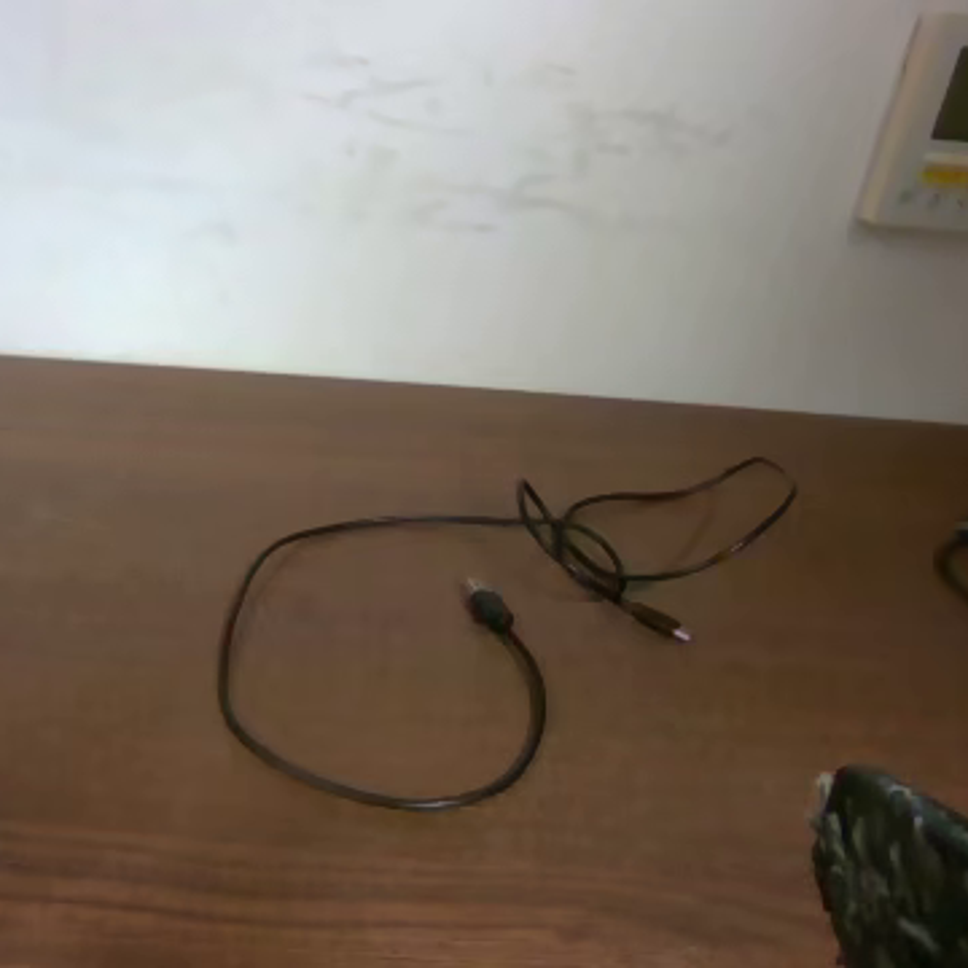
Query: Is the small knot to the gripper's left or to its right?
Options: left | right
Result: right
